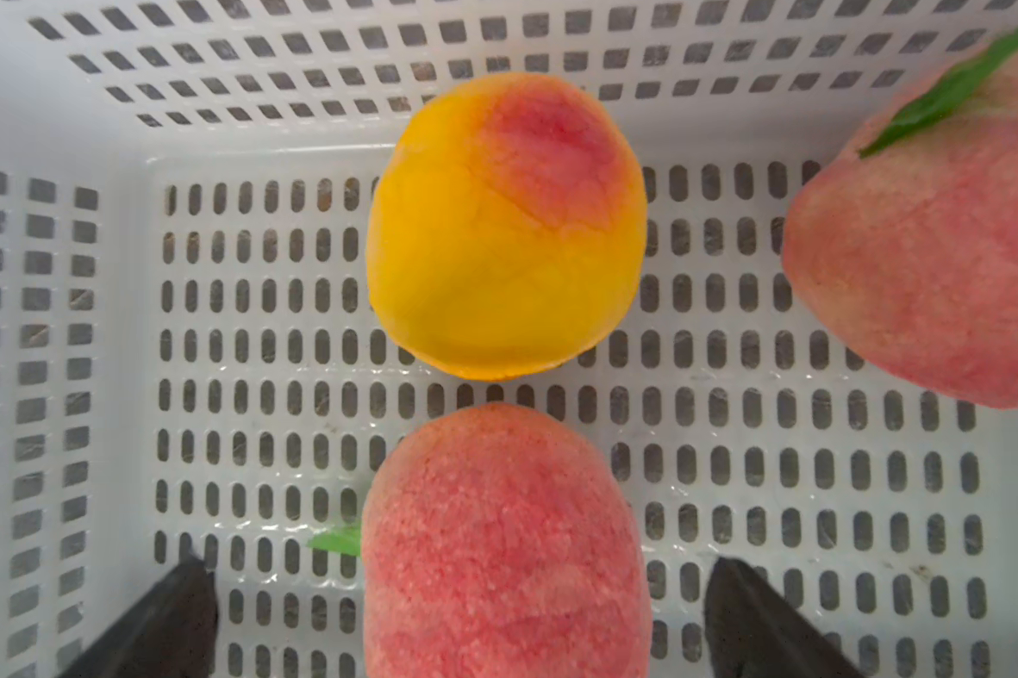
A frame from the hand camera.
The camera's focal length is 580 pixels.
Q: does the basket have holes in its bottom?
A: Yes, the bottom is covered in rows of small slots.
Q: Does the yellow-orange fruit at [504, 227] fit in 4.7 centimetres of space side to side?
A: Nope
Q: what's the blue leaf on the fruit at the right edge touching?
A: the leaf is green, and it's against the pink fruit
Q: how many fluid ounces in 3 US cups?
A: 3 US cups is 24 US fluid ounces.
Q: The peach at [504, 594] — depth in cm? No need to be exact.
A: 12
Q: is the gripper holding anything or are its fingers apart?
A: fingers apart, not holding anything
